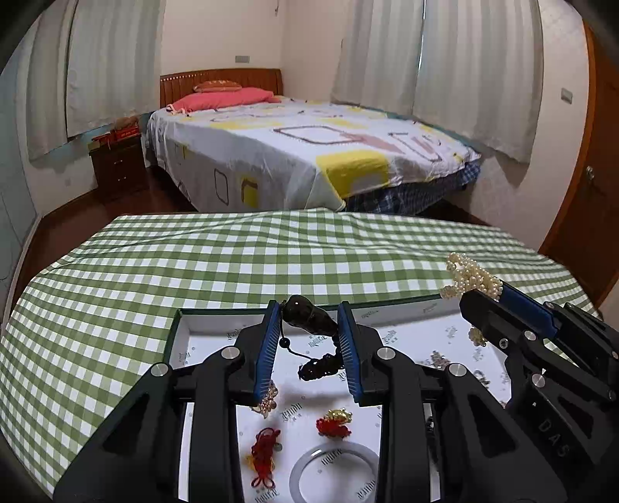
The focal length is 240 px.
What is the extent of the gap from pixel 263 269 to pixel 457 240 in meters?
0.373

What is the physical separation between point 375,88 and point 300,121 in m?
1.156

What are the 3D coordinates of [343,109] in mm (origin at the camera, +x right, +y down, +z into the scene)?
(236, -993, 1477)

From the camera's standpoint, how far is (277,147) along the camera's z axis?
47.6 centimetres

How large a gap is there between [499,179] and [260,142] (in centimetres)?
155.2

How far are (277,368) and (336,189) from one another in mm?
349

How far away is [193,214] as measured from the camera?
1.362 feet

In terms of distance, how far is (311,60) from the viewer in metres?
1.859

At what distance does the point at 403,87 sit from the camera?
1.311 meters

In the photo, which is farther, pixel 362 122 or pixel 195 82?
pixel 195 82

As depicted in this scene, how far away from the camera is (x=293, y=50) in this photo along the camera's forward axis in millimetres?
1927

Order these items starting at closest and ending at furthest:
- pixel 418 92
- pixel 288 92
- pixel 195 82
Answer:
pixel 418 92 → pixel 195 82 → pixel 288 92

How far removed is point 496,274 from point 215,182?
801mm

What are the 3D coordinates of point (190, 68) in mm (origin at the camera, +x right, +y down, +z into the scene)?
(-1134, -1719, 1554)

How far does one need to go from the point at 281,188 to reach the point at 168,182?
5.520ft

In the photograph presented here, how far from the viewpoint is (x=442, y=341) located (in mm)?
210

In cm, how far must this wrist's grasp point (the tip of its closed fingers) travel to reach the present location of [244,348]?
5.3

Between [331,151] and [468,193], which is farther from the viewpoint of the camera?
[468,193]

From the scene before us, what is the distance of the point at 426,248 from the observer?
37.4 cm

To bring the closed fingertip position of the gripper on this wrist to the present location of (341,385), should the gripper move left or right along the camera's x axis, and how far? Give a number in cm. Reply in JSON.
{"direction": "right", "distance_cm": 2.7}

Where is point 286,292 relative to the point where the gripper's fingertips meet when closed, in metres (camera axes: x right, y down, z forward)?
(-0.026, 0.012, 0.128)

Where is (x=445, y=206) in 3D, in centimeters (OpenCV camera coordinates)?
(98.7, -31.3, 152.9)

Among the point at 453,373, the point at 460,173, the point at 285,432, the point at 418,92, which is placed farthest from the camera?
the point at 418,92

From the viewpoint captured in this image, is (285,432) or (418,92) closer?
(285,432)

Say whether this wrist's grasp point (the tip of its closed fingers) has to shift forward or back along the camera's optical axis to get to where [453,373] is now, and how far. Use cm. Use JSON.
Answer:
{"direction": "back", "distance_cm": 6.9}

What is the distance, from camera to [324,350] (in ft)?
0.667

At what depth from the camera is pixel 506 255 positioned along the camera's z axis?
0.380 m
